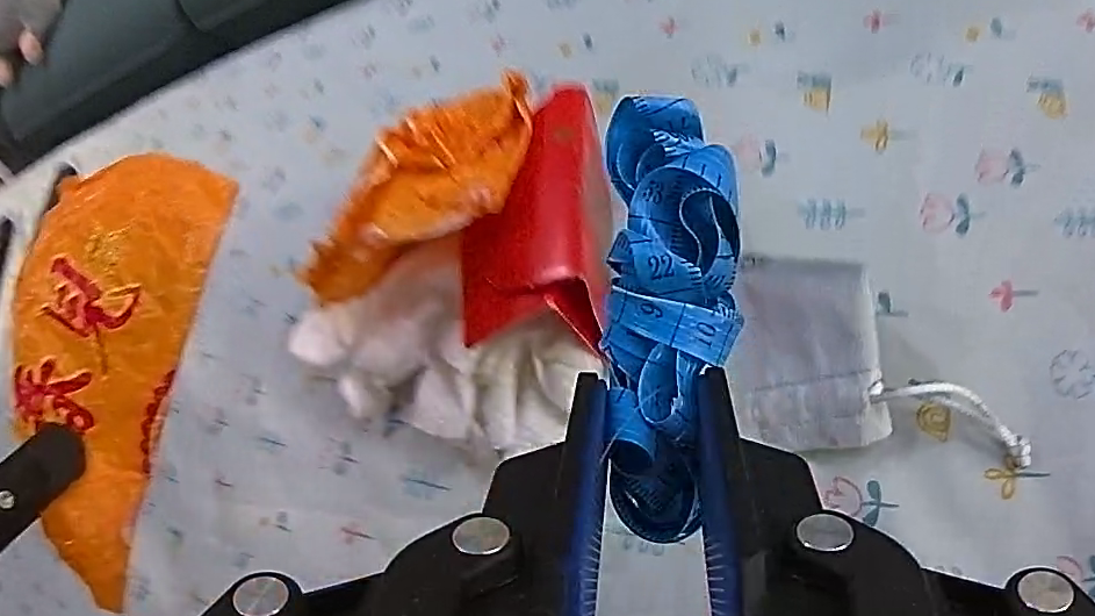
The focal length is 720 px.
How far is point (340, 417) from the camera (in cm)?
29.4
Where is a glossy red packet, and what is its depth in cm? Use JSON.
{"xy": [528, 259], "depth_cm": 22.5}
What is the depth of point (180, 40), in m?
0.887
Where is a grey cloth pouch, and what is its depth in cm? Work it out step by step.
Position in the image: (806, 359)
Edge pixels: (788, 258), (816, 450)
Size in pixels = √((816 − 788)² + (450 − 258)²) = 194 px
Physical size ≈ 6.2 cm
Depth = focal length × physical size / size in pixels = 720 × 6.2 / 194 = 23.0 cm
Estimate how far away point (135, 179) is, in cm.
18.4
